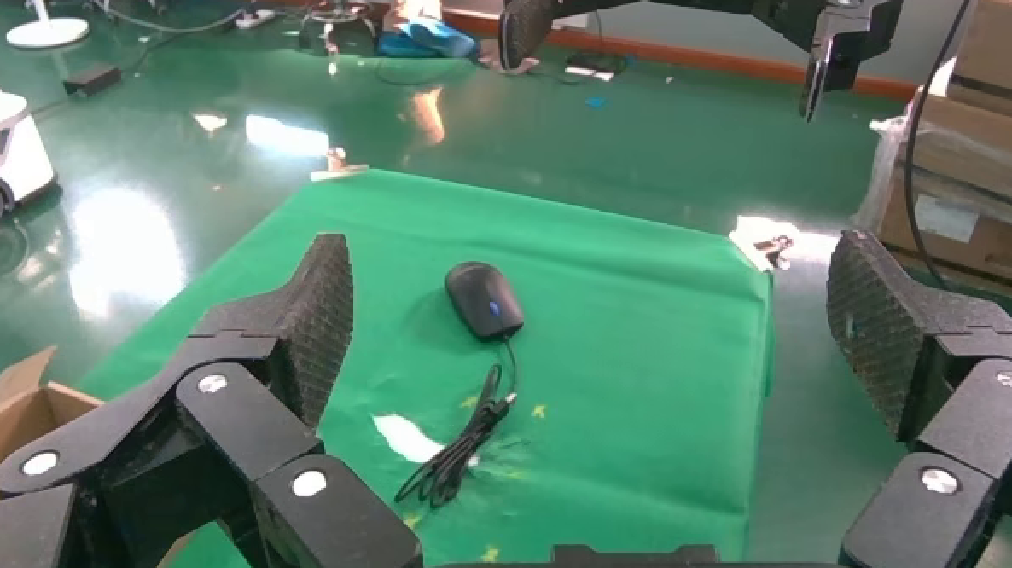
Q: For my lab report, what is the width of the mouse?
A: approx. 6.1 cm
